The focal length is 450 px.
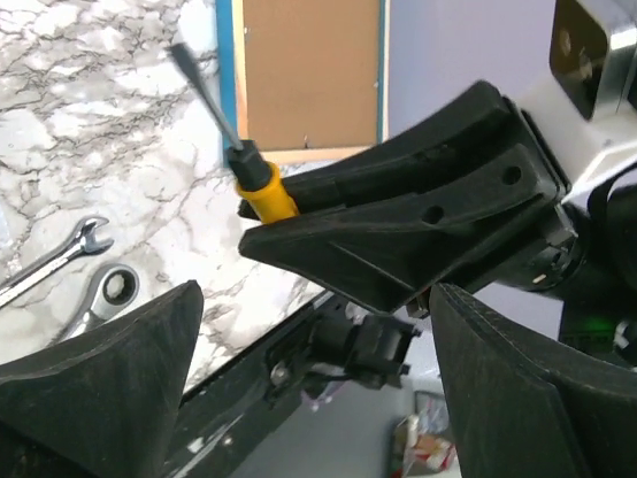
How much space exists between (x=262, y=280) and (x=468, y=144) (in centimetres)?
36.7

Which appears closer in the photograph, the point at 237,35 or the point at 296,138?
the point at 237,35

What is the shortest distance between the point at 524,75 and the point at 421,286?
569mm

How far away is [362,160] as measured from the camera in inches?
7.97

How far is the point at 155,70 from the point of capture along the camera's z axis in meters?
0.38

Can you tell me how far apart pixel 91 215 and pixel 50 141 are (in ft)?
0.20

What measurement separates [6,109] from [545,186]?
1.036ft

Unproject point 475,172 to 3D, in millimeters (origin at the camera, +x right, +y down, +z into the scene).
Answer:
(62, -26, 174)

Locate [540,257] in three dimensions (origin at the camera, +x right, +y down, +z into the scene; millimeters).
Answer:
(107, 9, 211)

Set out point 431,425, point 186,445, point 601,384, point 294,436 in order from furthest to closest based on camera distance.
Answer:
point 431,425, point 294,436, point 186,445, point 601,384

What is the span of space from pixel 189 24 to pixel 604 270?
374mm

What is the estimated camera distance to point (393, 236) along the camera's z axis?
191 mm

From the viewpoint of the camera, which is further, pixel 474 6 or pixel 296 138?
pixel 474 6

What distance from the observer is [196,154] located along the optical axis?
0.42 meters

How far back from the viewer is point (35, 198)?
0.31m

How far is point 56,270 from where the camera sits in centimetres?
32.9

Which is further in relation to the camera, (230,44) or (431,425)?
(431,425)

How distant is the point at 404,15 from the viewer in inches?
27.65

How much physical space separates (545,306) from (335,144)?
0.46m

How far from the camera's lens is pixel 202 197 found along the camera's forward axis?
17.15 inches

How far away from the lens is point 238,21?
0.42m

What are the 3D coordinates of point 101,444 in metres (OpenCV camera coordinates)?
(-0.040, 0.038, 0.085)

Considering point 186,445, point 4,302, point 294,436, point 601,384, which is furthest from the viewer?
point 294,436
